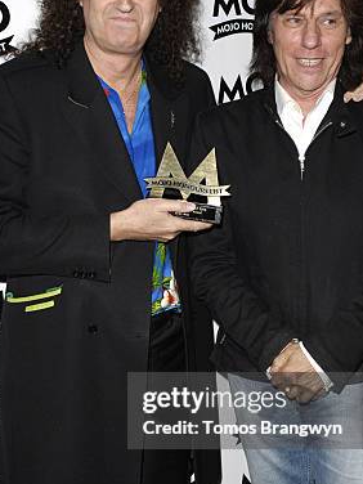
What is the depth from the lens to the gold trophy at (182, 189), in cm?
186.0
